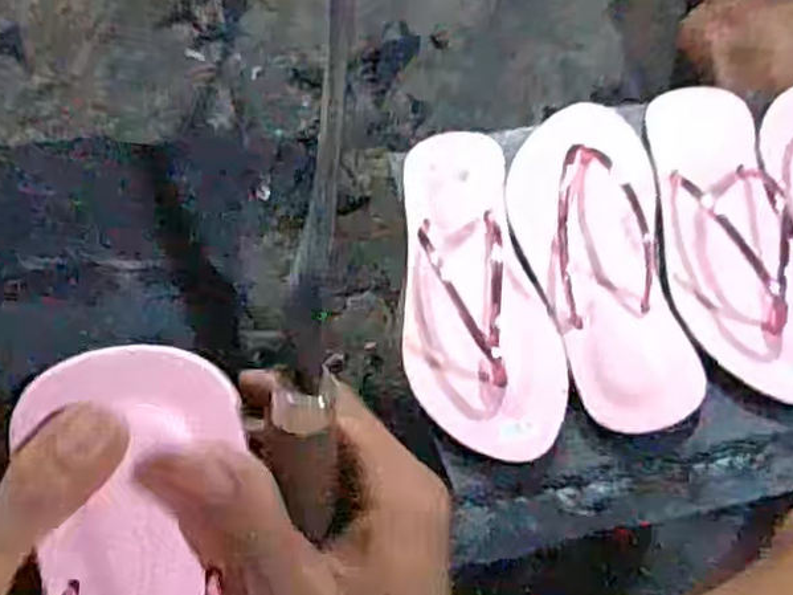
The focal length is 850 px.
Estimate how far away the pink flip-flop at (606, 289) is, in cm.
54.4
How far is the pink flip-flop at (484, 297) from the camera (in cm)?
55.0
